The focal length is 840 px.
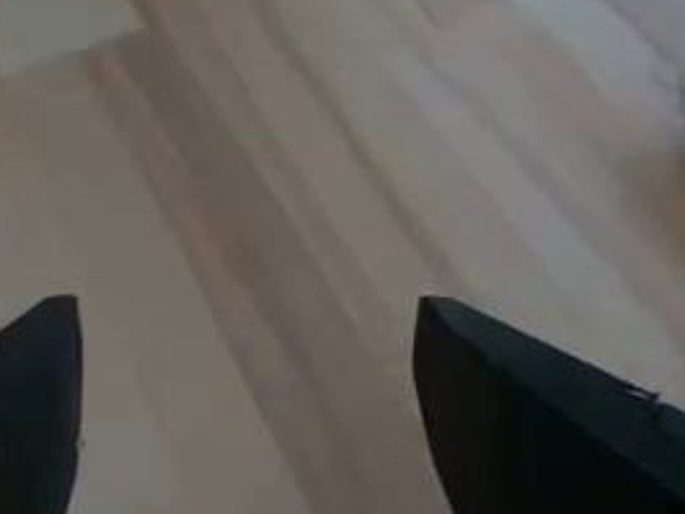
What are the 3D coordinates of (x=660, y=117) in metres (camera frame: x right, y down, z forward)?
(0.078, -0.035, 0.226)

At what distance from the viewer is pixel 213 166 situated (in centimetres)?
19.5

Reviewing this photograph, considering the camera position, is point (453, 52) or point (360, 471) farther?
point (453, 52)

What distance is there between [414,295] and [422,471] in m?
0.04

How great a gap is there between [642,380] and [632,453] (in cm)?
12.2

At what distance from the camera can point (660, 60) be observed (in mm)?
236

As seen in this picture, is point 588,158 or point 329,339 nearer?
point 329,339

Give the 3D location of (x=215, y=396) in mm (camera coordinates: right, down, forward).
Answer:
(-26, 28, 169)

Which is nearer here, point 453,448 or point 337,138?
point 453,448

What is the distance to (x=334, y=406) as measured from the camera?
17.3cm

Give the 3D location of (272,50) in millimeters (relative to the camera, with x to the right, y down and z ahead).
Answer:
(-18, -54, 216)

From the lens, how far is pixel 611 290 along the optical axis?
19.8 cm

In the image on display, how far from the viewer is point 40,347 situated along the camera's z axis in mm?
85

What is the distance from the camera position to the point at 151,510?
0.16 m

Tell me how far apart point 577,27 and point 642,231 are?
64 millimetres

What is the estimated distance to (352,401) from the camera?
0.17 m

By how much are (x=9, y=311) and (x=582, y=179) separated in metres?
0.14

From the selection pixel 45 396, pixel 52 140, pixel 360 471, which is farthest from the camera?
pixel 52 140

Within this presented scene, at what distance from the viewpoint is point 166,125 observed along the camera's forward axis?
198mm

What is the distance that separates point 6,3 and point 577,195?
152 millimetres

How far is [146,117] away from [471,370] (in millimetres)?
129

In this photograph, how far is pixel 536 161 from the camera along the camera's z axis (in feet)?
0.70

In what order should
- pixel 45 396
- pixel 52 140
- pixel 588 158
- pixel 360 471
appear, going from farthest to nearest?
pixel 588 158
pixel 52 140
pixel 360 471
pixel 45 396
